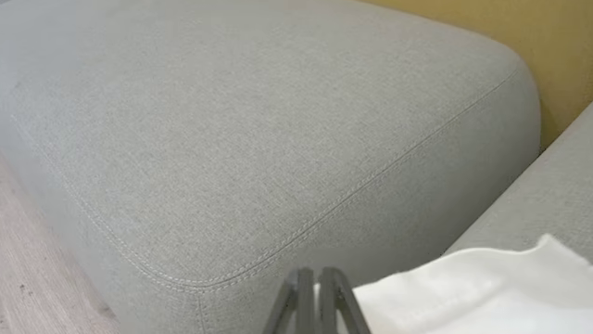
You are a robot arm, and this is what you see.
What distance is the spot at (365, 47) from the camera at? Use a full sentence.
From the viewpoint of this photo, the spot at (365, 47) is 594 mm away.

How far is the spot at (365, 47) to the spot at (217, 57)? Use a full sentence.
The vector from the spot at (365, 47) to the spot at (217, 57) has a length of 191 mm.

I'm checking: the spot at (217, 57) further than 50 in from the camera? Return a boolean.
False

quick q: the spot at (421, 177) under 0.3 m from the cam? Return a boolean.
False

